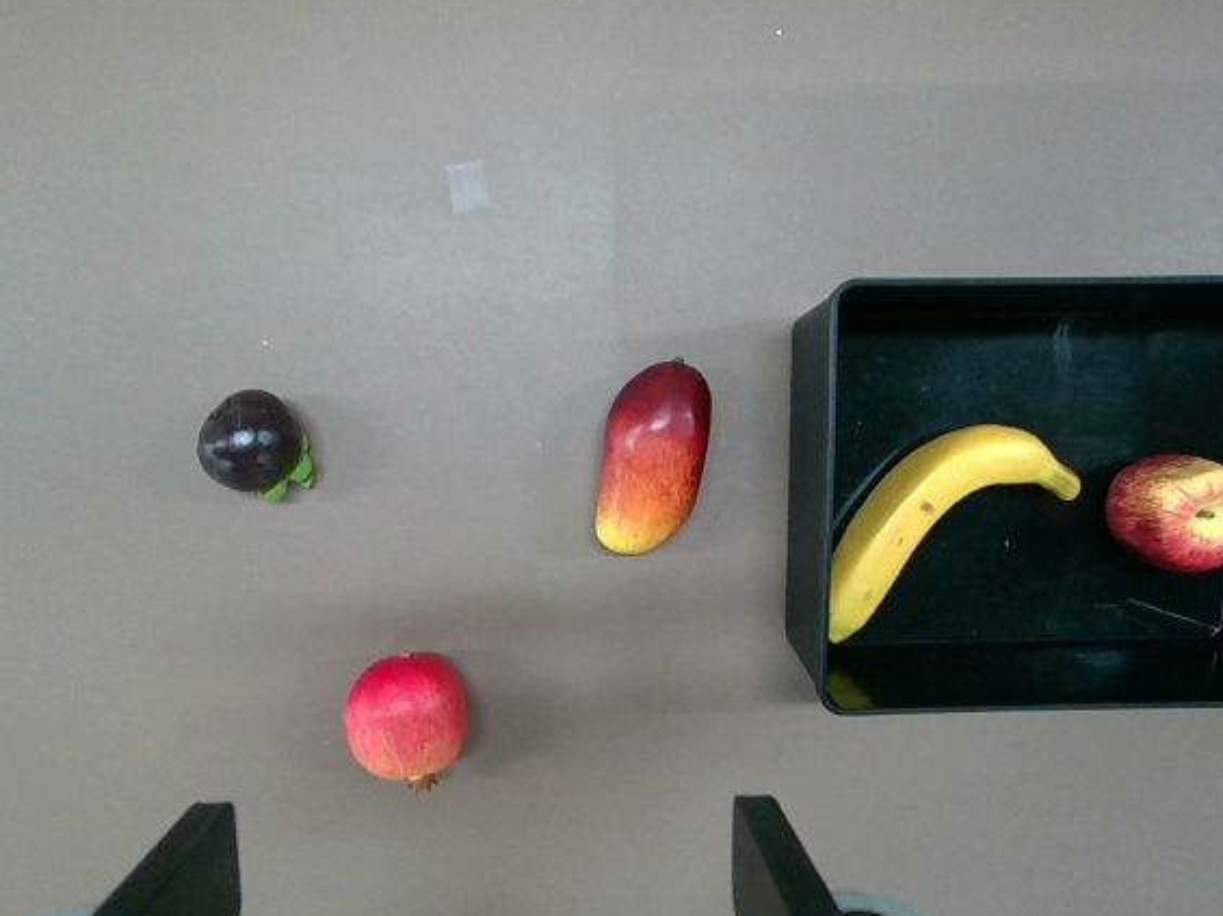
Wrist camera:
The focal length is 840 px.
Would pushing the banana at pixel (962, 460) to the left, as seen from the camera, move it toward the apple at pixel (1169, 501)?
no
Asked to hand over the left-hand one of the two as seen in the picture, which would you give, the apple at pixel (1169, 501) or the pomegranate at pixel (403, 707)?
the pomegranate
Would the black box at pixel (1020, 609) sit on the right once the photo is rotated through 180 degrees?
no
If the black box at pixel (1020, 609) is the target, which direction of camera turn would worsen the aim, right or left?
left
Which of the pomegranate at pixel (403, 707) or the apple at pixel (1169, 501) sits with a smaller gap to the image's upper border?
the apple
Which is safer from a crop that removes the top part of the photo, the apple at pixel (1169, 501) or the pomegranate at pixel (403, 707)?
the pomegranate
